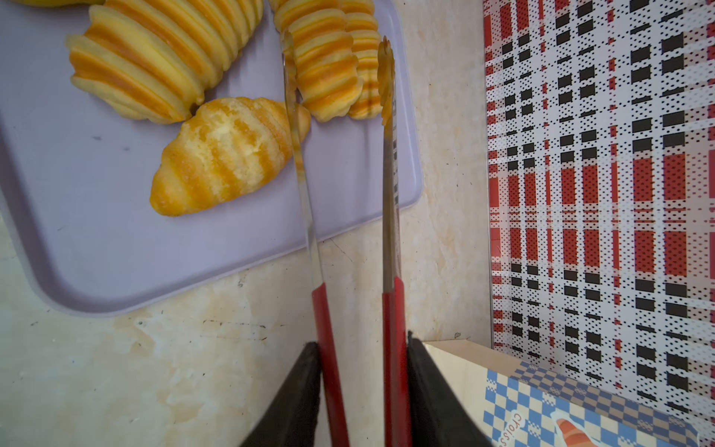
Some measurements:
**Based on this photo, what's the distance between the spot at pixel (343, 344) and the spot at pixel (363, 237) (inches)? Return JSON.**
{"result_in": 4.8}

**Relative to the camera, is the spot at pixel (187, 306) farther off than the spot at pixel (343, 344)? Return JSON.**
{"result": false}

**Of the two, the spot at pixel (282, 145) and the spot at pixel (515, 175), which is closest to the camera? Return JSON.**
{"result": "spot at pixel (282, 145)"}

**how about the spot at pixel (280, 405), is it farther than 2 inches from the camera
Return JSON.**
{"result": true}

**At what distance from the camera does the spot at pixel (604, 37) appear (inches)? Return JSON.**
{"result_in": 17.7}

